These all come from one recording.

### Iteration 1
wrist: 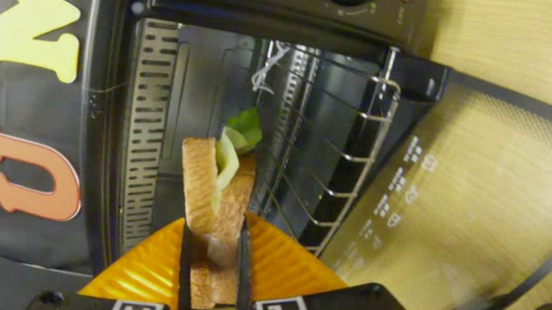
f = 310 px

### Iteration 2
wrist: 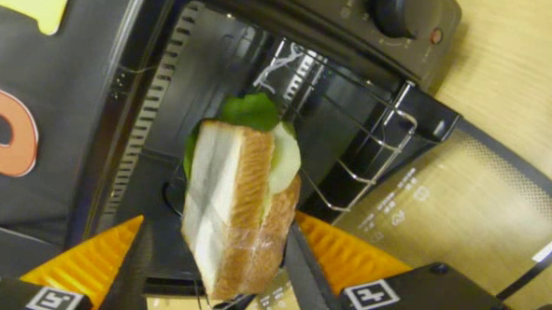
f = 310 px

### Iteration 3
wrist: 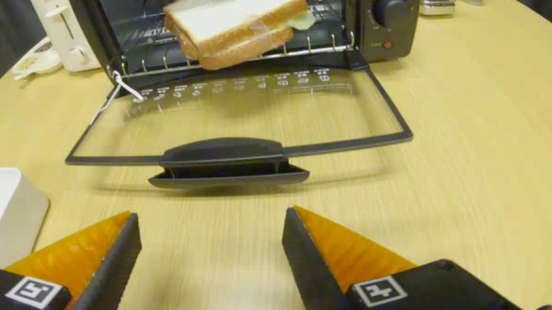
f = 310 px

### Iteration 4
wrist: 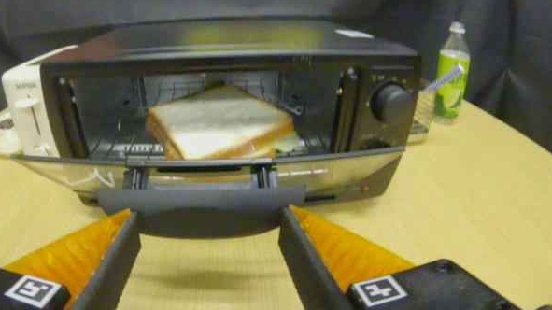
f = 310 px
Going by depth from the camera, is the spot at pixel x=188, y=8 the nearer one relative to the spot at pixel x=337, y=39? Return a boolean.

false

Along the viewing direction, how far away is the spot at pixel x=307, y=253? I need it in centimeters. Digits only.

11.6

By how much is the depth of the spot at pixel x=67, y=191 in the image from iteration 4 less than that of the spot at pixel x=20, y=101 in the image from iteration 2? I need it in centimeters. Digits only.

18.2

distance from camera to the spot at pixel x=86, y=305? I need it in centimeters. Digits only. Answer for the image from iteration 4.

7.0

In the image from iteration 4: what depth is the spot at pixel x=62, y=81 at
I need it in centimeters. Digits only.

19.7

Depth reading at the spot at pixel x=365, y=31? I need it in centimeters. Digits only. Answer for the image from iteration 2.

12.4

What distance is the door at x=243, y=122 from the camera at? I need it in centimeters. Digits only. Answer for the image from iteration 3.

27.5

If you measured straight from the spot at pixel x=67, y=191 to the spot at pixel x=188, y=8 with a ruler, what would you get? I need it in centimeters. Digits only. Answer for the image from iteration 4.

49.6

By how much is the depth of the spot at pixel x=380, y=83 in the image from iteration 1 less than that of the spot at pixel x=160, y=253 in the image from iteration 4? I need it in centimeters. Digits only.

9.5

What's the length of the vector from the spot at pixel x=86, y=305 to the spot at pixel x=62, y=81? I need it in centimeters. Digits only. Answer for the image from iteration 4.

21.0

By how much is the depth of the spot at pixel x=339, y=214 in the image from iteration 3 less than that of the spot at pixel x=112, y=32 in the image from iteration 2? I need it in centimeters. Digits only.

24.9

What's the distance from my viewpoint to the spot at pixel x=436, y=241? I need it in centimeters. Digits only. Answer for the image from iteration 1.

16.5

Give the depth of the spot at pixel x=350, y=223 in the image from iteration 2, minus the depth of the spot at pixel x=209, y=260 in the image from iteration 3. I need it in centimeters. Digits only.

4.2

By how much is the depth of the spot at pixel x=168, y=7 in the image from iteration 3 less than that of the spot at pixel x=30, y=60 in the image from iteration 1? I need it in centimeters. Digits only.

22.9

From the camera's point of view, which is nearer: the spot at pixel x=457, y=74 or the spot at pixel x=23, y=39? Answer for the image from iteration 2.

spot at pixel x=457, y=74

